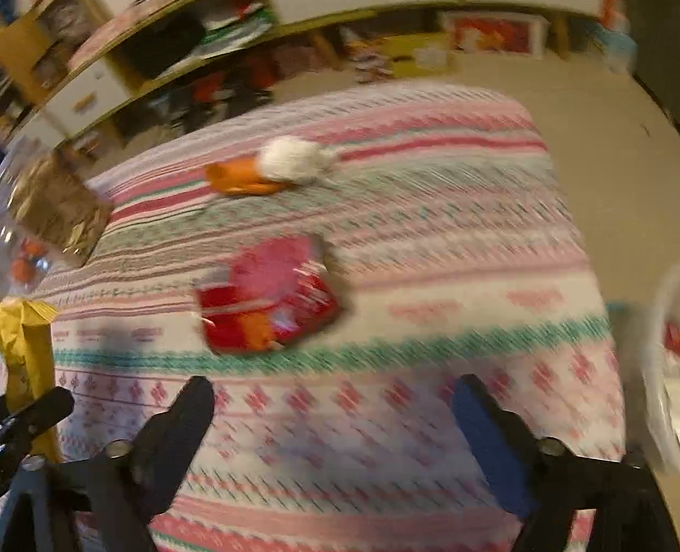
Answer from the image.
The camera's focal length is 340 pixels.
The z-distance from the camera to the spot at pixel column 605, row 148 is 560 mm.
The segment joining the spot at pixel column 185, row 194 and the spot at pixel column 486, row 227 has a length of 263 mm.
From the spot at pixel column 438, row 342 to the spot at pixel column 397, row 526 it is 105 mm.
